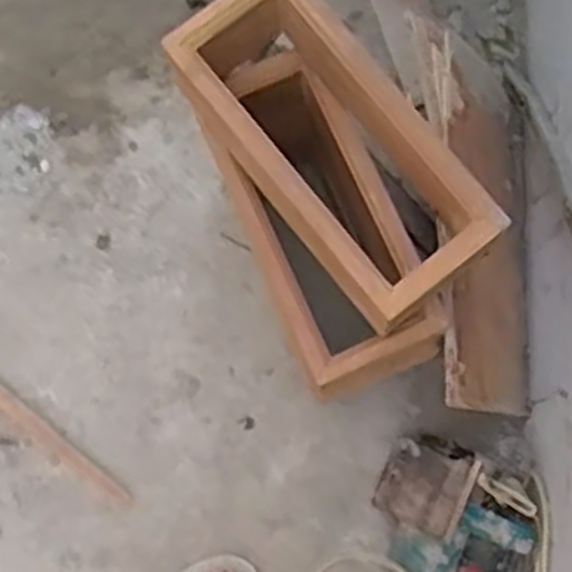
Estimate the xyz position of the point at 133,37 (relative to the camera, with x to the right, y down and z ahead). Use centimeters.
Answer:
(-22.2, -36.3, 137.2)

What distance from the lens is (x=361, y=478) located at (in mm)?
1200

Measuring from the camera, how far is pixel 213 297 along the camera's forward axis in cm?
127.7

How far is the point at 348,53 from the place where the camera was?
90.9 centimetres

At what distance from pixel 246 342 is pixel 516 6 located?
0.622 m

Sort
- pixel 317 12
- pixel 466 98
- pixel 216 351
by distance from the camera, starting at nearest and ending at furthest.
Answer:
pixel 317 12
pixel 466 98
pixel 216 351

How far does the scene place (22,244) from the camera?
1.297 m

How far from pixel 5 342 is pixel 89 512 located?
0.264 meters

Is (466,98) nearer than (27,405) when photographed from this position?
Yes

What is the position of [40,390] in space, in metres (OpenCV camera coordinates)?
(-0.340, 0.146, 1.285)

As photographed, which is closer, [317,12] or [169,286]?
[317,12]

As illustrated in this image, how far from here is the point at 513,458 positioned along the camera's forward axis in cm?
118.5

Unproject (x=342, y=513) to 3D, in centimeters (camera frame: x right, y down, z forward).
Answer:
(7.4, 30.2, 119.8)

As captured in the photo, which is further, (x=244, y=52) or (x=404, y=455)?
(x=404, y=455)

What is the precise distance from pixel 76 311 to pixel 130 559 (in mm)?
348

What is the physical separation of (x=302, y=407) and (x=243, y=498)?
5.77 inches

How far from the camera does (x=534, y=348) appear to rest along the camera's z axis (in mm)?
1159

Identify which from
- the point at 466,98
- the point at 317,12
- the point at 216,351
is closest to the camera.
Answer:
the point at 317,12

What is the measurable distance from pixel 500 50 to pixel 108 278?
0.652 meters

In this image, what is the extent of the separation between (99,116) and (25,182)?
0.142 metres

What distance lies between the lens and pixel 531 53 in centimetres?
123.5

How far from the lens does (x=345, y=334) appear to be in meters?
0.977

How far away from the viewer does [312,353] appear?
36.80 inches
